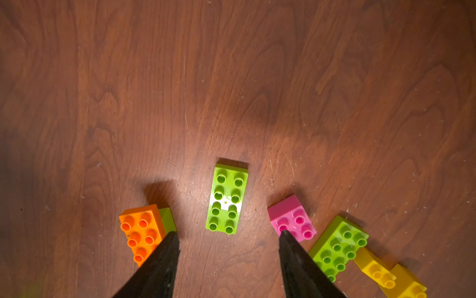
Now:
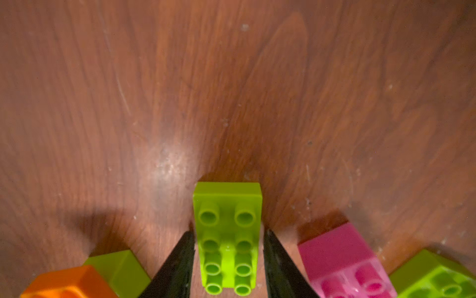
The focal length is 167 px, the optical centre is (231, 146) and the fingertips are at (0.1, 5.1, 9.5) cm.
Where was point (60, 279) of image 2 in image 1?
[141, 209]
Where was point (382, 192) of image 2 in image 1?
[309, 177]
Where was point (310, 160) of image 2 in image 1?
[271, 156]
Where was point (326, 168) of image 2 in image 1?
[280, 161]
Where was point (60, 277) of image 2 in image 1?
[141, 208]
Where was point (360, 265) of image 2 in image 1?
[296, 210]
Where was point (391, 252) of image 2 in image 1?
[320, 217]
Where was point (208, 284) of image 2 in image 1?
[211, 223]
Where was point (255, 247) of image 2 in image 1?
[241, 202]
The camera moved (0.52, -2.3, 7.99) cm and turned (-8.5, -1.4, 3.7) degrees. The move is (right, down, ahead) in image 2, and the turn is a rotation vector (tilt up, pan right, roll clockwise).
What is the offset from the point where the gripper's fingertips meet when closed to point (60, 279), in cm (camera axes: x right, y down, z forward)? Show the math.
Same point in image 1: (141, 209)
Lens distortion: small
Without the rotation = (141, 209) rotated by (8.5, 1.4, -3.7) degrees = (153, 187)
Parallax in x = 153 - 60 = 93 px
Pixels from centre = 153 - 231 = -78 px
Depth = (focal length · move right - pixels from centre · move ahead) / parallax = (167 · 0.52 - (-78) · 7.99) / 93 = (86.84 - (-623.22)) / 93 = 710.06 / 93 = 7.6 cm
Right of the camera ≈ -7.9 cm
Down from the camera ≈ 5.7 cm
From the fingertips = (right, down, depth) - fingertips = (-7.9, 5.7, 7.6) - (0.1, 5.1, 9.5) = (-8.0, 0.6, -1.9) cm
Is that point where the fingertips would close? no
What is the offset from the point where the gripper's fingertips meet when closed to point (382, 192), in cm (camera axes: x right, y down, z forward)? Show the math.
Same point in image 1: (309, 177)
Lens distortion: small
Without the rotation = (309, 177) rotated by (8.5, 1.4, -3.7) degrees = (314, 147)
Parallax in x = 314 - 382 = -68 px
Pixels from centre = 314 - 231 = 83 px
Depth = (focal length · move right - pixels from centre · move ahead) / parallax = (167 · 0.52 - 83 · 7.99) / (-68) = (86.84 - 663.17) / (-68) = -576.33 / (-68) = 8.5 cm
Right of the camera = (x - centre x) · depth / focal length = (382 - 231) · 8.5 / 167 = 7.7 cm
Down from the camera = (y - centre y) · depth / focal length = (192 - 146) · 8.5 / 167 = 2.3 cm
From the fingertips = (right, down, depth) - fingertips = (7.7, 2.3, 8.5) - (0.1, 5.1, 9.5) = (7.6, -2.8, -1.0) cm
Is that point where the fingertips would close? no
